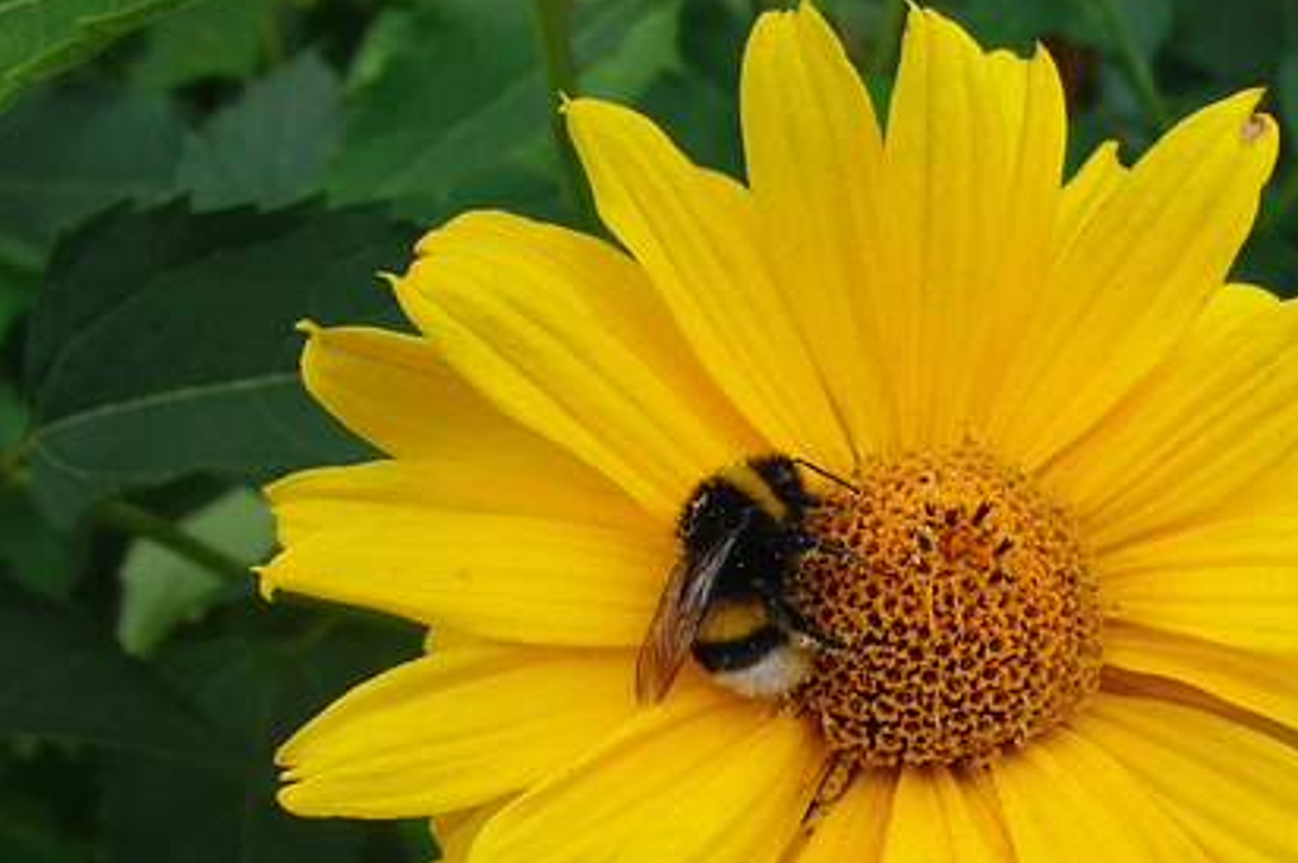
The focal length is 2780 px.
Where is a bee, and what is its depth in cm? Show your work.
Position in the image: (738, 584)
Opposite edges: (713, 678), (779, 455)
Span in the image = √((779 - 713)² + (678 - 455)²) = 233 px
Physical span ≈ 1.5 cm
Depth = focal length · physical span / span in the image = 2780 · 1.5 / 233 = 17.9 cm
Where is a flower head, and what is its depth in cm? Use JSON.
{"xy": [953, 612], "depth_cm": 18.2}
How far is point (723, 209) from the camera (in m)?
0.172
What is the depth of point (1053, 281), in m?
0.178
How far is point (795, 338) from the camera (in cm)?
17.9
